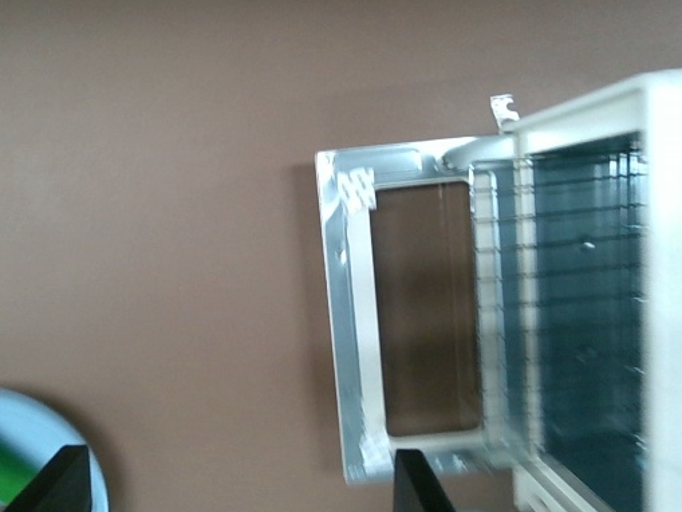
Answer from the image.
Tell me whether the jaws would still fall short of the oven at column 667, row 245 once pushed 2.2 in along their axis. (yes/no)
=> yes
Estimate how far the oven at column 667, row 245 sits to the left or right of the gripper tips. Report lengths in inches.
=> Just about 8.3 in to the right.
